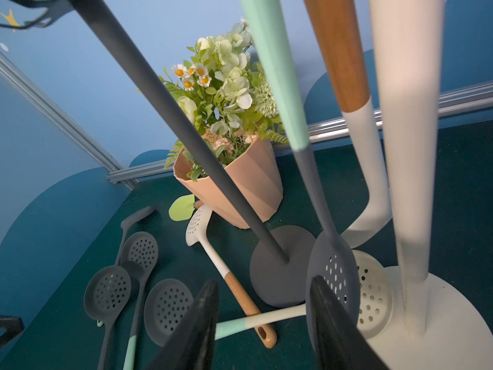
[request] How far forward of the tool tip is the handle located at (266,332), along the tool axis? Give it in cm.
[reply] 11.2cm.
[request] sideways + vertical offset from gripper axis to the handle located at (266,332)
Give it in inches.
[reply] 0.4in to the right, then 9.5in down.
